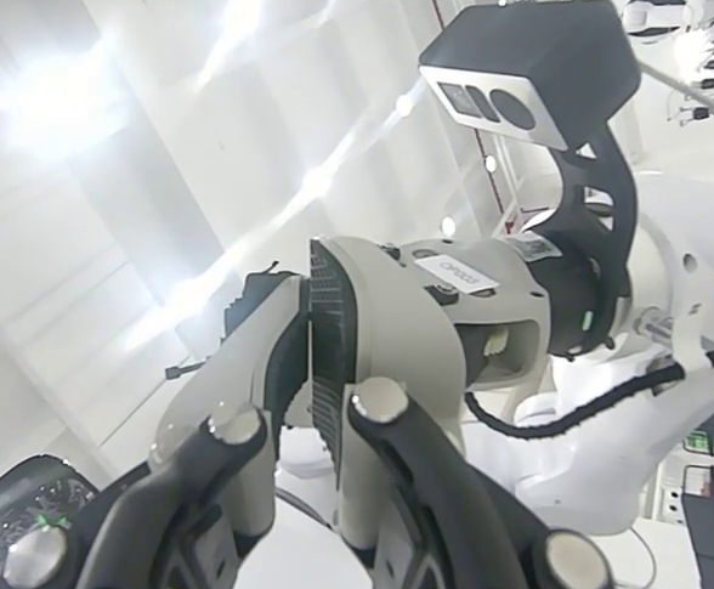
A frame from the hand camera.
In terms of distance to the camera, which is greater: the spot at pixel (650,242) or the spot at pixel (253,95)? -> spot at pixel (253,95)
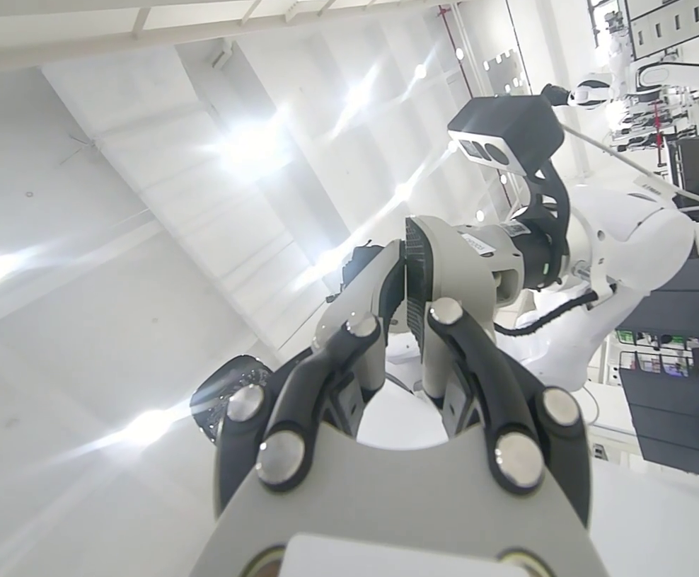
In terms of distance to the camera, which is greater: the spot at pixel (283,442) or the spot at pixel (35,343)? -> spot at pixel (35,343)
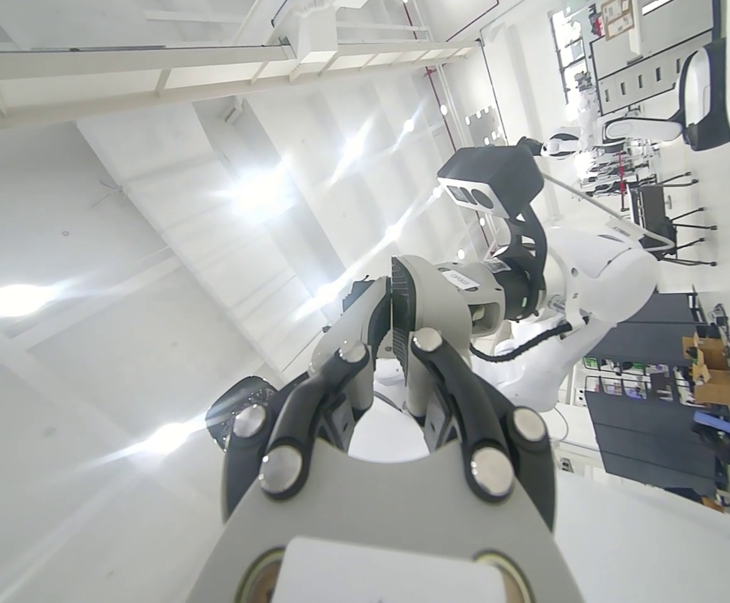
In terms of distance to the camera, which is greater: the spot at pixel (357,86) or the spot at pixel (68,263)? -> spot at pixel (357,86)
